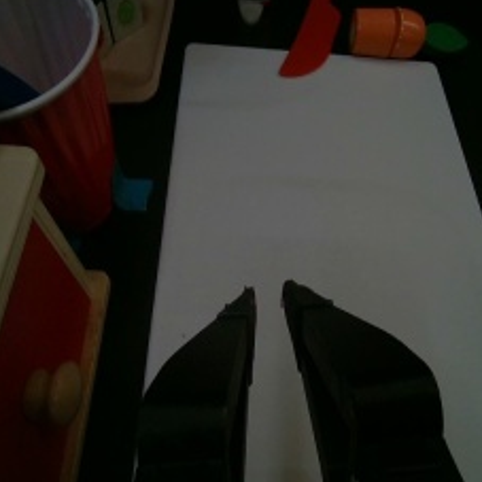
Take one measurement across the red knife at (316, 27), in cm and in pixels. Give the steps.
True span ≈ 3.8 cm
Edges: (301, 21), (337, 35)
Apparent span = sqrt((337 - 301)^2 + (35 - 21)^2) = 39 px
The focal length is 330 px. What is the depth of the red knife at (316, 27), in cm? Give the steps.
Distance = focal length * true span / apparent span = 330 * 3.8 / 39 = 32.2 cm
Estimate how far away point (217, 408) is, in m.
0.071
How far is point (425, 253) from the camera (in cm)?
24.4
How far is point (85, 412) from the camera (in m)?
0.187
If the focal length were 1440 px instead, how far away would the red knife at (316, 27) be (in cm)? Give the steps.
Distance = focal length * true span / apparent span = 1440 * 3.8 / 39 = 140.3 cm
